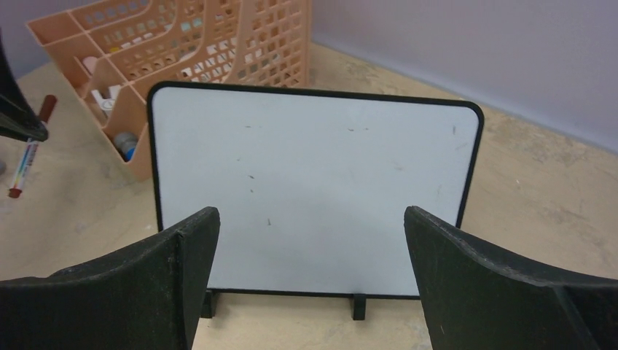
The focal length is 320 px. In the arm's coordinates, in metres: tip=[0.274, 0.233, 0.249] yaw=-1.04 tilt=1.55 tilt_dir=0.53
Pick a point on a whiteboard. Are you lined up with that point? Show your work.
Whiteboard: pixel (312, 163)
Spot straight below the gripper: (307, 329)
Offset right in the picture: about 0.002 m
Offset up in the picture: about 0.109 m
Picture right, in the arm's axes = (cos(yaw), sin(yaw)) = (cos(-1.04), sin(-1.04)) = (0.506, -0.862)
Picture up, in the arm's axes = (-sin(yaw), cos(yaw)) = (0.862, 0.506)
Move = offset right * picture right + offset up * picture up = 0.002 * (0.506, -0.862) + 0.109 * (0.862, 0.506) = (0.095, 0.053) m
Target = tip + move = (0.274, 0.233) + (0.095, 0.053) = (0.369, 0.286) m
Distance to move = sqrt(0.095^2 + 0.053^2) = 0.109 m
Lined up (within 0.02 m)? 0.109 >= 0.02, so no
